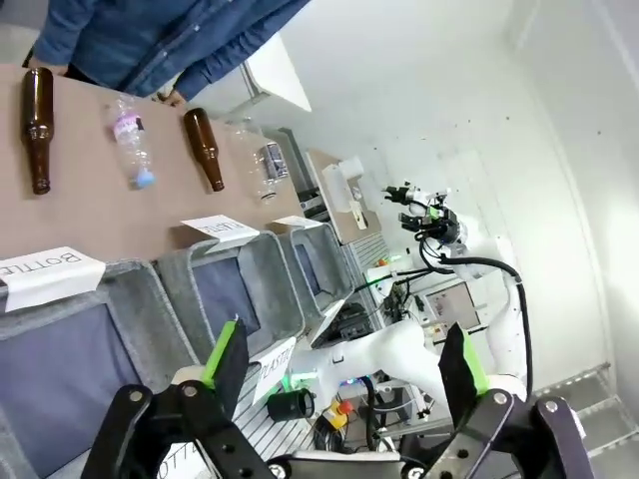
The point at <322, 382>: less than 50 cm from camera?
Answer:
No
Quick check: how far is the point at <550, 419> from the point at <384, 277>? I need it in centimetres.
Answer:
187.4
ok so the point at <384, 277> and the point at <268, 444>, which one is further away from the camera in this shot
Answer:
point at <384, 277>
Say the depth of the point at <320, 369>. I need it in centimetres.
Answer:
93.4
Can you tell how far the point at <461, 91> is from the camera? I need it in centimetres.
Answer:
285.8
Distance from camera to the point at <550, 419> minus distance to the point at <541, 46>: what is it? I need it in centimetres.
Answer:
-209.8
